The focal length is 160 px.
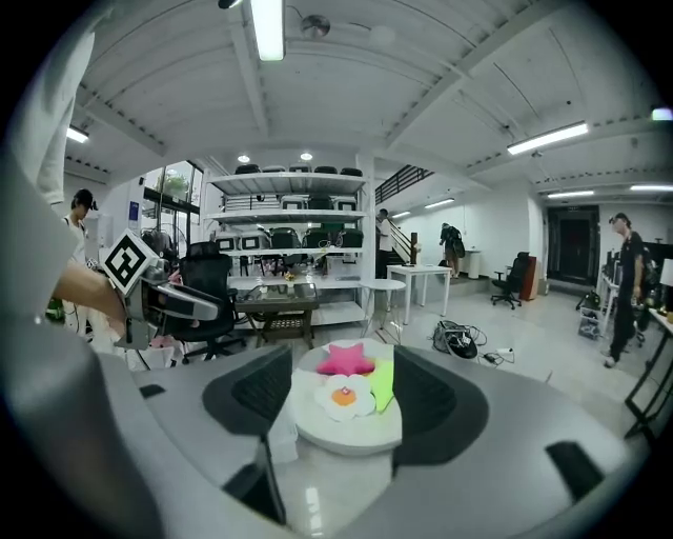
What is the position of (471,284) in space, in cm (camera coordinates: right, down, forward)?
(328.8, 43.8, 330.2)

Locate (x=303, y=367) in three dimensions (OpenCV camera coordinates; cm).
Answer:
(-26.9, 72.8, 101.8)

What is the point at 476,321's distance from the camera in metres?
1.91

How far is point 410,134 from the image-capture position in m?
2.03

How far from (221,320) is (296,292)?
28.53 inches

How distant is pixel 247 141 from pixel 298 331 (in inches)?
108.21

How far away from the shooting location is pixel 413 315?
2.38m

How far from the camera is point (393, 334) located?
1851 mm

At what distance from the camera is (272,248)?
5.803 ft

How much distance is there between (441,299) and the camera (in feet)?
9.87

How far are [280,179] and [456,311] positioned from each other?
11.068ft

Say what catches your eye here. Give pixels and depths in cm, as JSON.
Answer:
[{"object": "pink star", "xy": [345, 360], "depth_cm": 99.4}]

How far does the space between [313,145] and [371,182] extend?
48.41 inches

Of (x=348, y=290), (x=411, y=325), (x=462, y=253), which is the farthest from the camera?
(x=462, y=253)

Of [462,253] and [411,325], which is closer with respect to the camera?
[411,325]

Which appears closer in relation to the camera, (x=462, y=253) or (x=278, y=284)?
(x=278, y=284)

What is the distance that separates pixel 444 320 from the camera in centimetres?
207.0

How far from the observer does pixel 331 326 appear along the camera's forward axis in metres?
2.09
